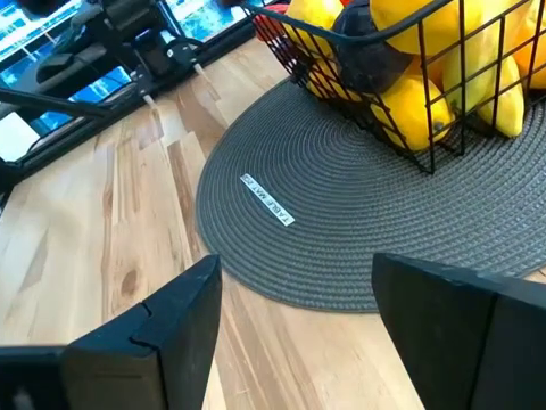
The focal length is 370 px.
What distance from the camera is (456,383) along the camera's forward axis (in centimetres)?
7.0

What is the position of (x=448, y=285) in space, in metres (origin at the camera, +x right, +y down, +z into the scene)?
(0.035, 0.016, 0.074)

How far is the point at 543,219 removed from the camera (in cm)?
21.7

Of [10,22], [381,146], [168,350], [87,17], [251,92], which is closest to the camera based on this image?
[168,350]

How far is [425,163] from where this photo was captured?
28.4cm

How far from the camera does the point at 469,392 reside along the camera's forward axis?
0.067 m

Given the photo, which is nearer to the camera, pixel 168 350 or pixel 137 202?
pixel 168 350

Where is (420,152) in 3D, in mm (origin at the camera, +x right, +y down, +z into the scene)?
(116, -42, 294)

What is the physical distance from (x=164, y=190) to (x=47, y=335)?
7.29 inches

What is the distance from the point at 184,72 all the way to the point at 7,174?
15.06 inches

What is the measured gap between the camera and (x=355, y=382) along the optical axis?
0.199 m

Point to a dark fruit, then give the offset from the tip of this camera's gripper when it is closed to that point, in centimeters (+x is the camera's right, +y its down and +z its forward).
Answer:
[366, 57], offset (5.2, -11.4, 13.0)

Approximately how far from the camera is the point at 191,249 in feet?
1.090

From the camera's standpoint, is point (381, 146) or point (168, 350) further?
point (381, 146)

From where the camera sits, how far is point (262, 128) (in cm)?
43.3

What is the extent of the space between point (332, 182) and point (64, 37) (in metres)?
1.274

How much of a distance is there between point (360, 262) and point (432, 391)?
17.3 cm

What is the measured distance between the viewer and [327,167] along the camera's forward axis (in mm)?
332
